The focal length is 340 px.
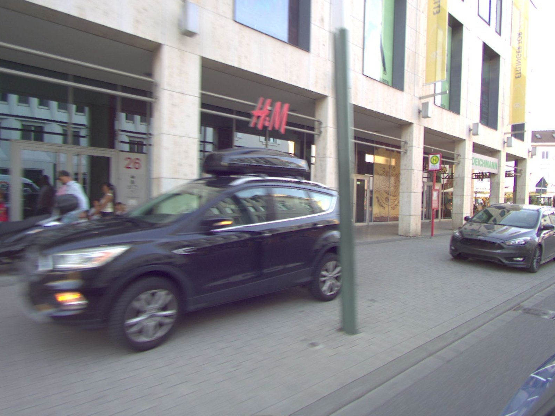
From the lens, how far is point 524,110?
1950cm

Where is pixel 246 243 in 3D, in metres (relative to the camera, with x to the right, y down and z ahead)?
(-0.36, 0.40, 3.98)

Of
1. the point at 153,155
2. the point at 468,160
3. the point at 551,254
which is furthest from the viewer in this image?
the point at 468,160

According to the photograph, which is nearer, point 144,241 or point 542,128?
point 144,241

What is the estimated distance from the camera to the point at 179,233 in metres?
3.47

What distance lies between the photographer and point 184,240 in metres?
3.40

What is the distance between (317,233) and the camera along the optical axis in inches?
184

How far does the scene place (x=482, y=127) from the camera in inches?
653

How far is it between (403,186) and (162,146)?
32.8 feet

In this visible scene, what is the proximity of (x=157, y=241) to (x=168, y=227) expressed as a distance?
0.21 meters

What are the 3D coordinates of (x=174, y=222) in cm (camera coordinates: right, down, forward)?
(-106, 14, 348)

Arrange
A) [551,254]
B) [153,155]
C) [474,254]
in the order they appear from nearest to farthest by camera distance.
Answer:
[153,155]
[474,254]
[551,254]

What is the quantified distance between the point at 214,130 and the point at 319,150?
6318mm

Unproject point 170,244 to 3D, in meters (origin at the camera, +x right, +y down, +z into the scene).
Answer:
(-1.04, 0.34, 3.32)

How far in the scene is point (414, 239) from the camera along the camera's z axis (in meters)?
12.2

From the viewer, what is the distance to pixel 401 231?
13.8 m

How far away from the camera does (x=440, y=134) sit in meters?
16.0

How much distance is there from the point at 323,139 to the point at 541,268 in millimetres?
6033

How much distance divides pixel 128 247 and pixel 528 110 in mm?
22826

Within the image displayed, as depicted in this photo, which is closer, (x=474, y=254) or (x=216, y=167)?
(x=216, y=167)

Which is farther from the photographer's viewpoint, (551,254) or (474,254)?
(551,254)

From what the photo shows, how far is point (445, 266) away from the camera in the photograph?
7.79 meters

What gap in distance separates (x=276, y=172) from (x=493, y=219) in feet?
26.7
